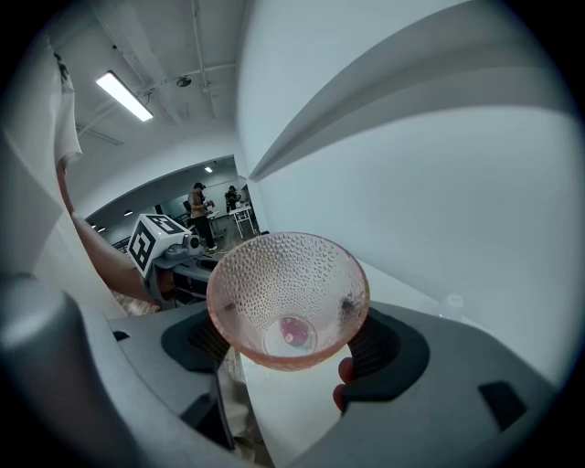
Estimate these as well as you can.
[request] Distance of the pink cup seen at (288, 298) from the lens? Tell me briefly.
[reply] Roughly 0.11 metres.
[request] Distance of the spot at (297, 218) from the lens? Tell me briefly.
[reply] Roughly 1.39 metres.
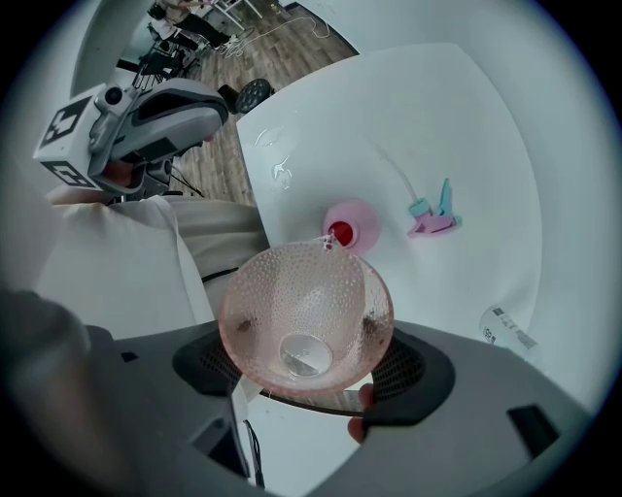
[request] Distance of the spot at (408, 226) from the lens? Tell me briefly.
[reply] Roughly 0.22 metres.
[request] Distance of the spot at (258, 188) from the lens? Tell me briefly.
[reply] Roughly 0.31 metres.
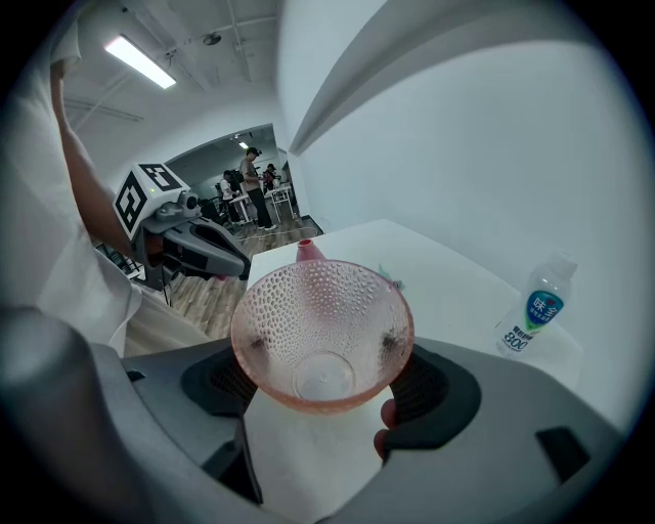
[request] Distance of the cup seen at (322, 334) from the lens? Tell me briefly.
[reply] Roughly 0.10 metres.
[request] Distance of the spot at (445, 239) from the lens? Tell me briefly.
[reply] Roughly 0.45 metres.
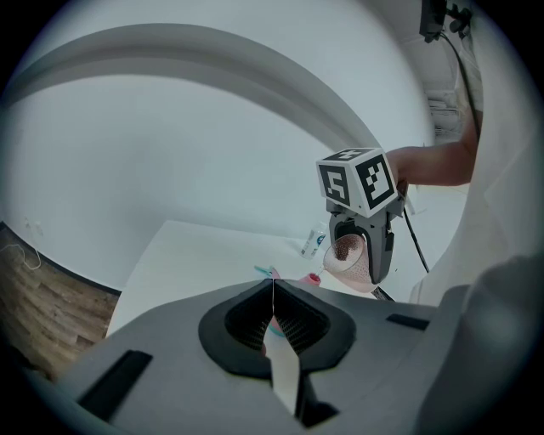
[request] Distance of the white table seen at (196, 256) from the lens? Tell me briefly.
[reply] Roughly 0.35 metres.
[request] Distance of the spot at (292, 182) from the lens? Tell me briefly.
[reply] Roughly 0.64 metres.
